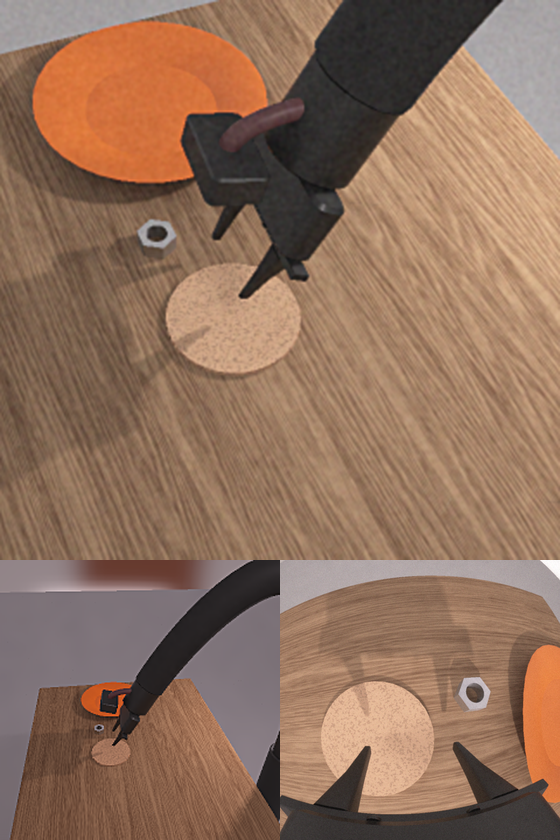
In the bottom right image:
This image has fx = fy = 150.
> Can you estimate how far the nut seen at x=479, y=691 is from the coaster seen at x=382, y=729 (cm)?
Around 9 cm.
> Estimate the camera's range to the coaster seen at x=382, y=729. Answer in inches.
Depth: 5 in.
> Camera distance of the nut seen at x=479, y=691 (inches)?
Maybe 5 in.
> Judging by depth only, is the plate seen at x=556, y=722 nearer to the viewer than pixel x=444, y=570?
yes
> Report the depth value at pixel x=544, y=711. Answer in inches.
Around 5 in.
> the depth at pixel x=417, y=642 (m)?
That's 0.14 m.
